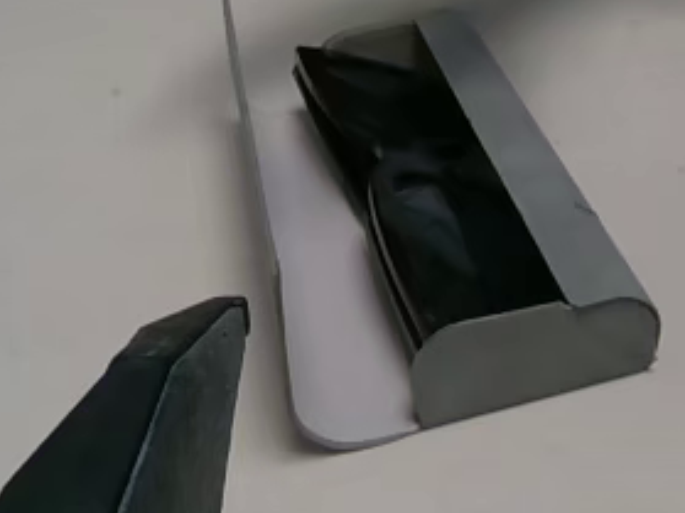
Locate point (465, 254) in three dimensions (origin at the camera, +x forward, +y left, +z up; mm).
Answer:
(218, -28, 1)

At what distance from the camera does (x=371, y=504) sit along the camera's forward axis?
0.203 metres

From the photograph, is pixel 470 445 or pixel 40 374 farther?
pixel 40 374

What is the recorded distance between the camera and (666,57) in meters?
0.315

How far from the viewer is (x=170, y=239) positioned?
0.937ft

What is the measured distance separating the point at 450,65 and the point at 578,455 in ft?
0.417

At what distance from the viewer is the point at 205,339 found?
10.6 cm

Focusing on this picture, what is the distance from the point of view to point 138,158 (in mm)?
324

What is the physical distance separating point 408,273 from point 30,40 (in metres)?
0.258

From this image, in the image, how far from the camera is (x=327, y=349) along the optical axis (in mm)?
238

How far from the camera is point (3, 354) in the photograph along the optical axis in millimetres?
260

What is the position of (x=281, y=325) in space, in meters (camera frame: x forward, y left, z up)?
(0.245, 0.015, -0.017)

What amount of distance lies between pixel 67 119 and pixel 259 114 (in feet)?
0.238

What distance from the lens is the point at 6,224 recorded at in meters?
0.306

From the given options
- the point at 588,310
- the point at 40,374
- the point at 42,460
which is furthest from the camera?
the point at 40,374

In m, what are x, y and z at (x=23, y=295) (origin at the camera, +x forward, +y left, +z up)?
(0.278, 0.089, -0.011)

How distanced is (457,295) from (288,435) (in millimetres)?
51

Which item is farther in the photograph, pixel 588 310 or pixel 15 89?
pixel 15 89

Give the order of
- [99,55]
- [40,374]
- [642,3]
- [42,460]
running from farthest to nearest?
1. [99,55]
2. [642,3]
3. [40,374]
4. [42,460]

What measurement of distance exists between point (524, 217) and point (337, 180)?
3.32 inches

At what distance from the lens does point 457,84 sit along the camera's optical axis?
270mm

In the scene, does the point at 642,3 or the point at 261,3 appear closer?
the point at 642,3

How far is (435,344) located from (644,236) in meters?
0.079
